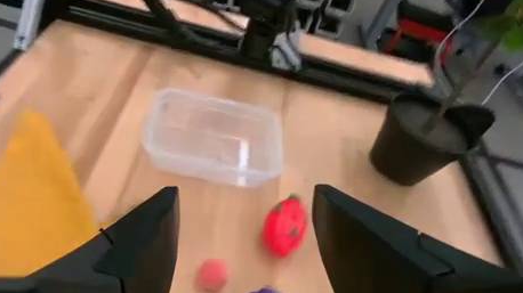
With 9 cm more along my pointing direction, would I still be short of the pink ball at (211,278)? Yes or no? yes
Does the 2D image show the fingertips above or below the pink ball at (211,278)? In the 2D image, the fingertips are above the pink ball at (211,278).
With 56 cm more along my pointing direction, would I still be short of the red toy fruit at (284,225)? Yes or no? no
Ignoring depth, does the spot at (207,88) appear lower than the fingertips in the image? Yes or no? No.
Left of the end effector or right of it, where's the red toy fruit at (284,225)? Easy: right.
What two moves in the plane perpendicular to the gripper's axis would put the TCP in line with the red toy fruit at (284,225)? You'd move 7.1 cm right and 17.4 cm down.
